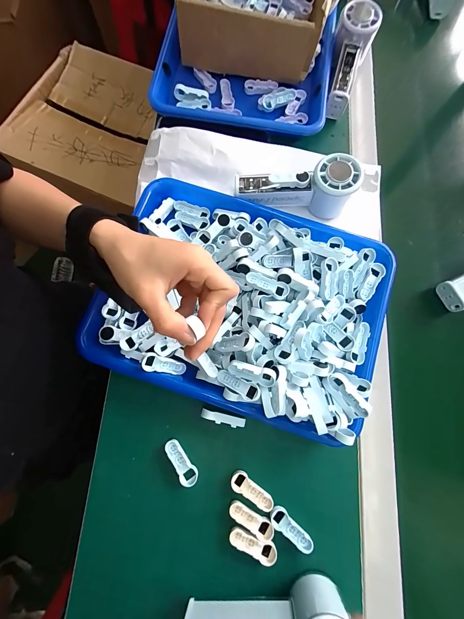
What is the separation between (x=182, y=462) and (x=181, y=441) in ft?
0.07

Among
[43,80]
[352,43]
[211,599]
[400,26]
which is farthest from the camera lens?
[43,80]

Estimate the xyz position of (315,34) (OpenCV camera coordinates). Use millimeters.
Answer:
(107, -354, 333)

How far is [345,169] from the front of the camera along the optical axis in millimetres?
312

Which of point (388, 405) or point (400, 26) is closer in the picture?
point (388, 405)

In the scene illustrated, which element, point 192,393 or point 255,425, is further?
point 255,425

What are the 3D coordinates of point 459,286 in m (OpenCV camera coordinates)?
(0.278, -0.028, 0.316)

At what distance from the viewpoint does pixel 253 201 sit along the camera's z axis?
34.2 centimetres

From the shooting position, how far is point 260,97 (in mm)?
395

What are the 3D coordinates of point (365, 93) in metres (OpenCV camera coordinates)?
(0.328, -0.531, 0.637)

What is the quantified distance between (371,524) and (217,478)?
0.16 meters

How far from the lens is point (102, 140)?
0.63 metres

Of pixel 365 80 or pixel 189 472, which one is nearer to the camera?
pixel 189 472

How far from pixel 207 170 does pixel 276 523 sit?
438mm

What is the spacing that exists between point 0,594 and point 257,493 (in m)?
1.20

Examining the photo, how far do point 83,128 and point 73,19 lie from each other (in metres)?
0.84

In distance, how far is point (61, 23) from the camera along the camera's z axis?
102.1 cm

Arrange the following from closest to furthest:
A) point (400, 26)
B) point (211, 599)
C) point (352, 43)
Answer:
point (211, 599) < point (352, 43) < point (400, 26)

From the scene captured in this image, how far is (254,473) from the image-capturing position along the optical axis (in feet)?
0.95

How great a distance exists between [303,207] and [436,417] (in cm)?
72.6

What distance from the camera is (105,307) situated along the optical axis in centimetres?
30.4

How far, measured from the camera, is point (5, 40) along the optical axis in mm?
852

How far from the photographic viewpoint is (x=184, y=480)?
0.28 metres
